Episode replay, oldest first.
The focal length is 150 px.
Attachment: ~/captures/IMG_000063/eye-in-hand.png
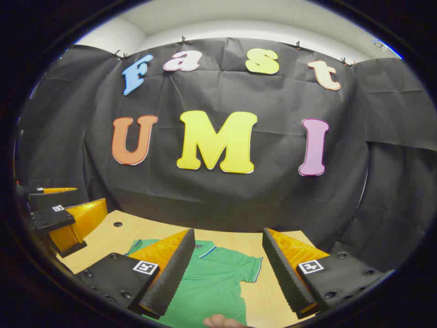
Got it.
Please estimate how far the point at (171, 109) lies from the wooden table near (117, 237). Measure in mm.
758 mm
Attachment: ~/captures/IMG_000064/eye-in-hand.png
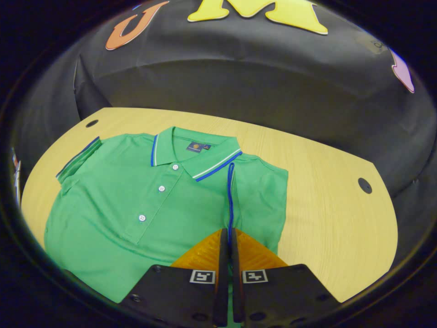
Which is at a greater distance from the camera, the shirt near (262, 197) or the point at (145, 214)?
The shirt near (262, 197)
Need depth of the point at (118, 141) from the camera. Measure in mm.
267 mm
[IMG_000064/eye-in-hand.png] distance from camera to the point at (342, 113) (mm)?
262 mm
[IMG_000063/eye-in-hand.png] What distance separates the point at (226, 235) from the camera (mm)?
647 mm
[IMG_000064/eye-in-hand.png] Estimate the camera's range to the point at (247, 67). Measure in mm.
269 mm
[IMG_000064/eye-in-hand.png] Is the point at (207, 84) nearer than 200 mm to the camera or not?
No
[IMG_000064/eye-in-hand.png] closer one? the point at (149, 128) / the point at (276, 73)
The point at (276, 73)
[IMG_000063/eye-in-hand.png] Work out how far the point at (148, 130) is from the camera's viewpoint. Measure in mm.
675 mm
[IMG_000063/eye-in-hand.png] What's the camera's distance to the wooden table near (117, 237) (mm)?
472 mm
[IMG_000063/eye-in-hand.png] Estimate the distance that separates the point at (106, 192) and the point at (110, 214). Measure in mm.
153 mm
